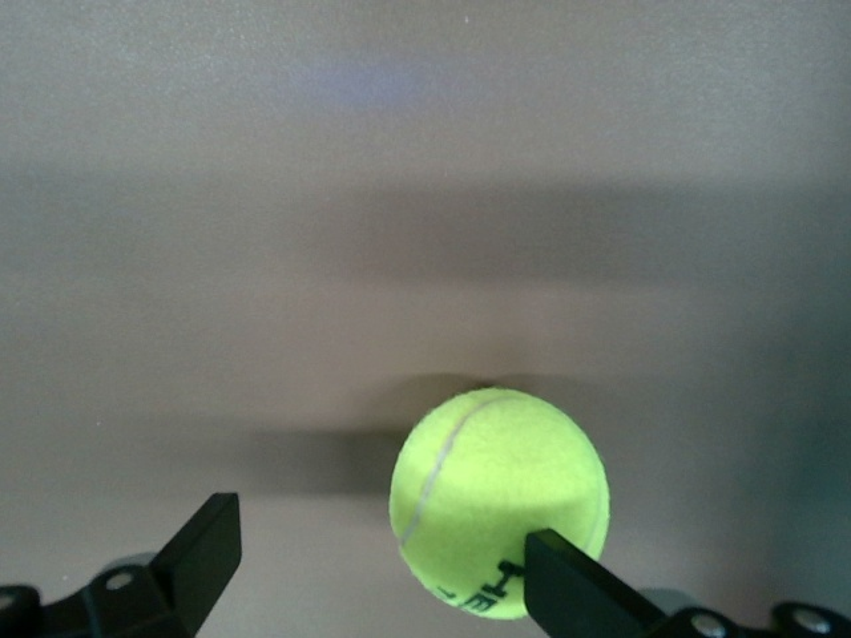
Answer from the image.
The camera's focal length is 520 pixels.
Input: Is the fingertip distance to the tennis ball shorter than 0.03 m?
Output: no
